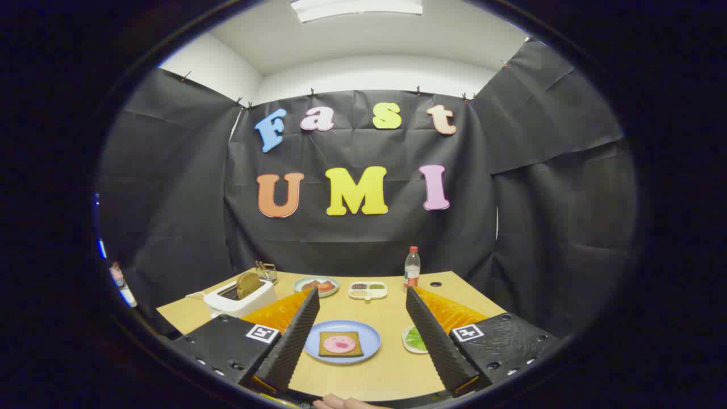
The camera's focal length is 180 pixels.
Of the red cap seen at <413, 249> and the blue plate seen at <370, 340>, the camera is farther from the red cap.
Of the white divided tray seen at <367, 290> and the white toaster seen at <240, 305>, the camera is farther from the white divided tray.
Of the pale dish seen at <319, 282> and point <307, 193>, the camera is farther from point <307, 193>.
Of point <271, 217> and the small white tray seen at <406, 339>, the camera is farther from point <271, 217>.
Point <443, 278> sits 81.7 cm from the camera.
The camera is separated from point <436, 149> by 106.0 cm.
